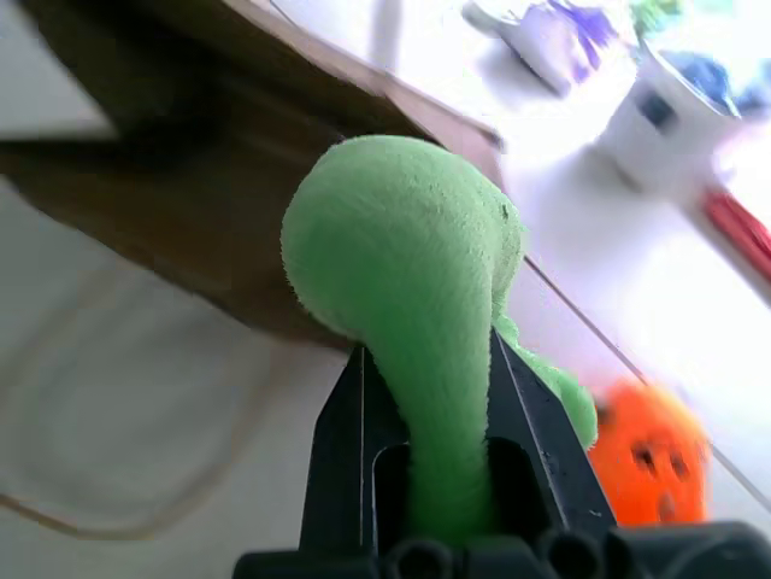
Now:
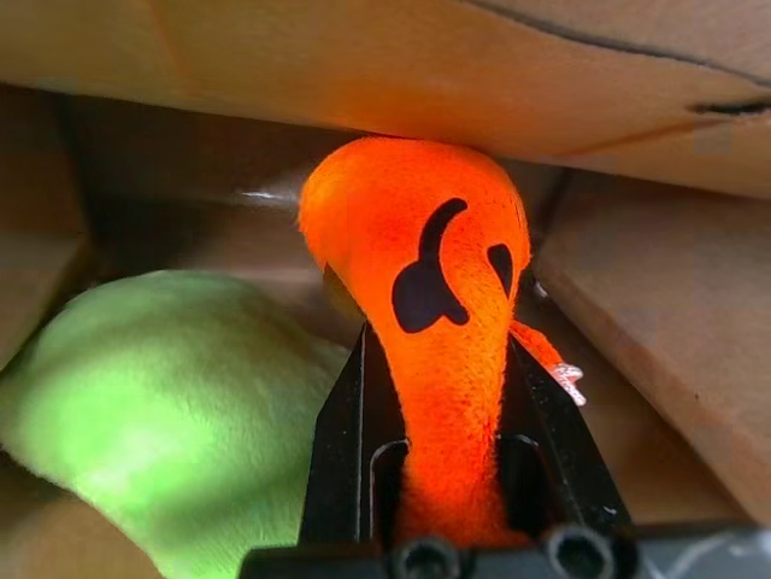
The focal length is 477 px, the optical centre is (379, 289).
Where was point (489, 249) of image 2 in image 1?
moved
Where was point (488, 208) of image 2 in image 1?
moved
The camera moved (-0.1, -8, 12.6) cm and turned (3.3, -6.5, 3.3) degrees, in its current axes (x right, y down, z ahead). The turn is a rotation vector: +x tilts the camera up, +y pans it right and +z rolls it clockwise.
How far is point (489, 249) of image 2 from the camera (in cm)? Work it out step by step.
In image 1: it moved, so can't triangulate
Depth ≈ 7.8 cm
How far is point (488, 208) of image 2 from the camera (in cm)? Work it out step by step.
In image 1: it moved, so can't triangulate
Depth ≈ 8.3 cm
